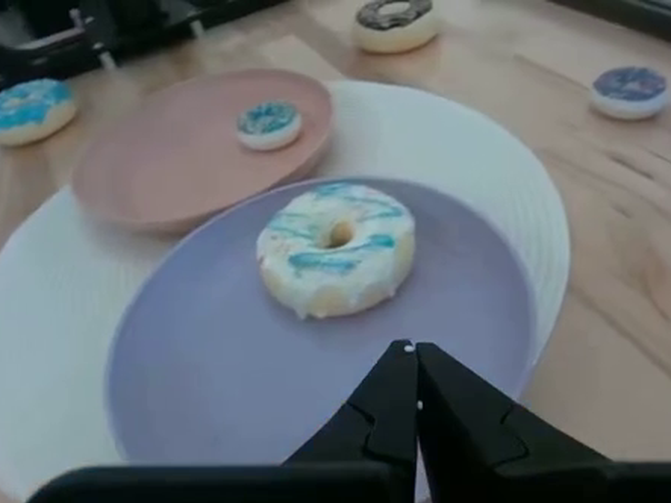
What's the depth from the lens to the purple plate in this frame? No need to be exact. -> 23 centimetres
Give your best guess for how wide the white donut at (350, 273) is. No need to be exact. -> 8 centimetres
